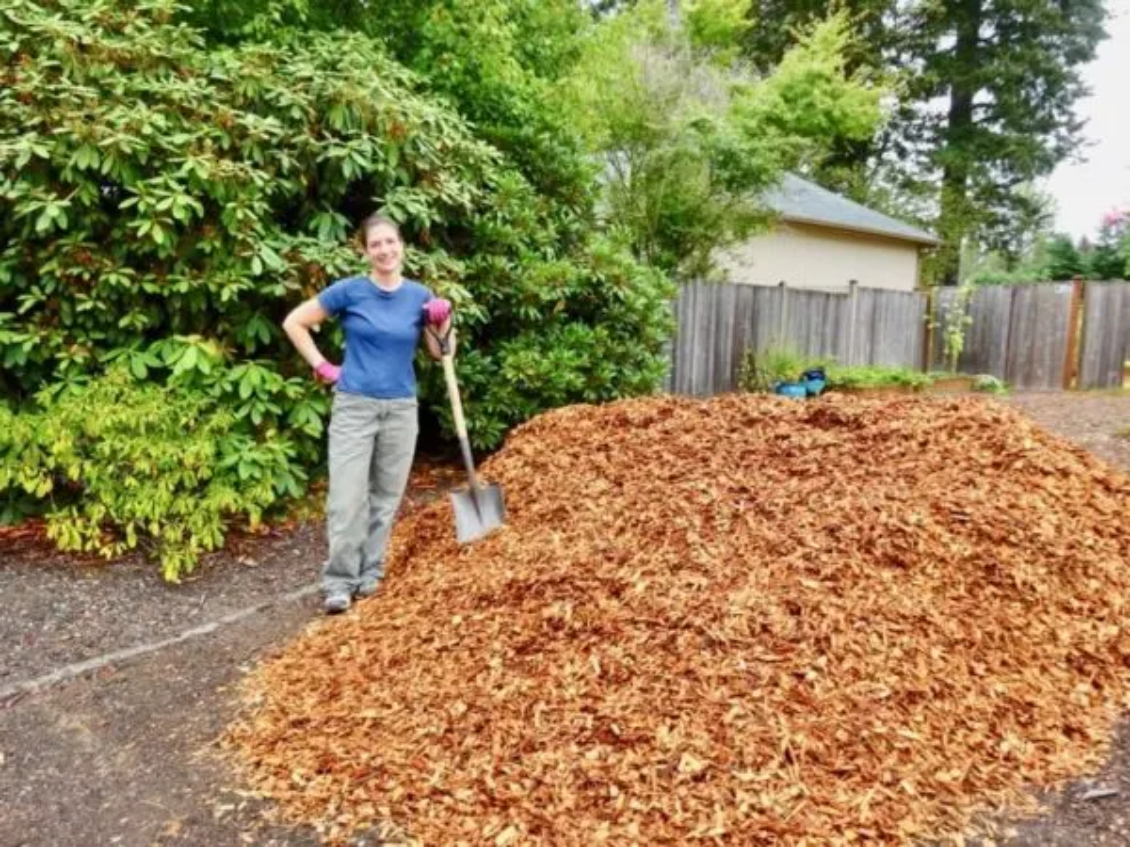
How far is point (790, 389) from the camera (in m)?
8.45
